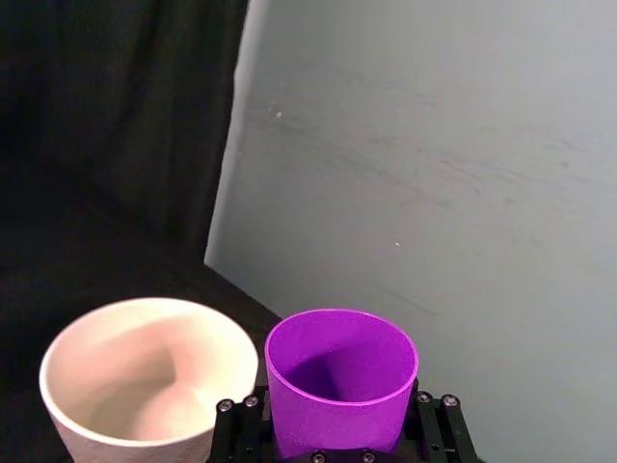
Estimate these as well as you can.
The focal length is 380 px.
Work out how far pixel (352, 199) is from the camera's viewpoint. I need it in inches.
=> 28.1
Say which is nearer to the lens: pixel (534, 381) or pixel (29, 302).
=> pixel (29, 302)
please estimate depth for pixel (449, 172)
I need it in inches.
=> 23.9
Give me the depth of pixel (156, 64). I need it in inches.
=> 28.5
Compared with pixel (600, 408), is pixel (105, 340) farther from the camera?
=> No
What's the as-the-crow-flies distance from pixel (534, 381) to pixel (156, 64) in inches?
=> 34.1
